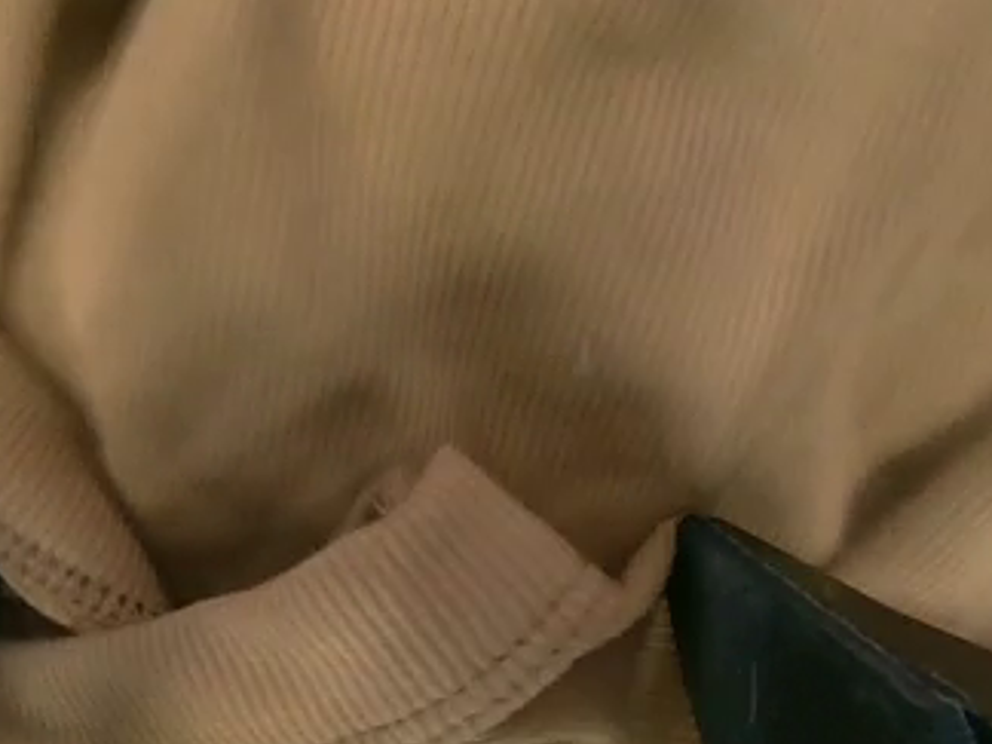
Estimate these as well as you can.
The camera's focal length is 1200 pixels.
> How much left-right adjustment before the fingers are lined up with the tan garment at column 105, row 105?
A: left 0.8 inches
B: right 0.8 inches
A: left 0.8 inches
> How far in front of the tool tip does the tan garment at column 105, row 105 sit along the tool axis, ignoring sideways offset, in inches?
0.7 inches.
